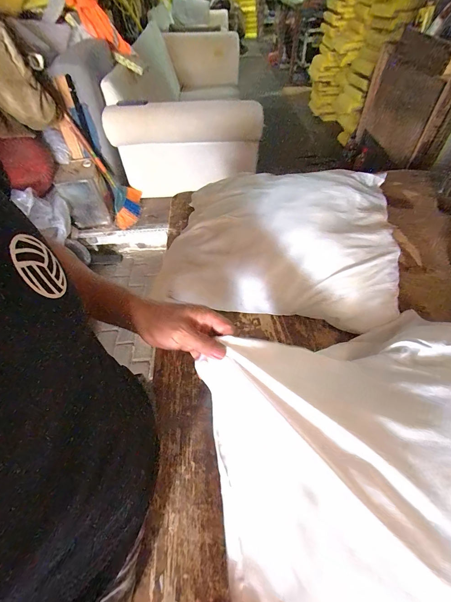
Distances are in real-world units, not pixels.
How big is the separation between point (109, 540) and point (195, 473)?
0.190 metres

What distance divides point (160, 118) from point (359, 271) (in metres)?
1.591

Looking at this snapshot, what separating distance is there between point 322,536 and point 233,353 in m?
0.221

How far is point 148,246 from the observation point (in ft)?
6.053

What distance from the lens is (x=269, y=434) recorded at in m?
0.333

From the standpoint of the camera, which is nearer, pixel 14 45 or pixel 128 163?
pixel 14 45

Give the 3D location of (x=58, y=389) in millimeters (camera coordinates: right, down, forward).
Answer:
(-236, 124, 388)

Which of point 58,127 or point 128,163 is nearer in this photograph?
point 58,127

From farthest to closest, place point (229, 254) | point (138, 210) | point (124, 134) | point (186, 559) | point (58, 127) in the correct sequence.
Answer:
point (138, 210)
point (124, 134)
point (58, 127)
point (229, 254)
point (186, 559)

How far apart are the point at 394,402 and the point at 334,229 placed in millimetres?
417

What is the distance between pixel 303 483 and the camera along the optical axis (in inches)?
12.75

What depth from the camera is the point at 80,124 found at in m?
1.515

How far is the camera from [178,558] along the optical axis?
1.463 feet

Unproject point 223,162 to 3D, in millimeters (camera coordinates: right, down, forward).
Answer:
(-15, -856, 1669)

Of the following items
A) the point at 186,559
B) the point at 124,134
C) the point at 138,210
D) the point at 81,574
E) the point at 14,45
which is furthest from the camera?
the point at 138,210

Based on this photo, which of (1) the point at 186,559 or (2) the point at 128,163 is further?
(2) the point at 128,163

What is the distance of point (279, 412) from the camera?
0.341 meters

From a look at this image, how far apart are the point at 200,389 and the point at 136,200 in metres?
1.634

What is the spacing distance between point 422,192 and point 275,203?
0.628 meters

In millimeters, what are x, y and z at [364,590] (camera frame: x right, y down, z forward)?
(144, 300, 292)

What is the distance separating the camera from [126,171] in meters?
1.782

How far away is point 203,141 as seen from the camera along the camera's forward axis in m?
1.613

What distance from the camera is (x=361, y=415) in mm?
399
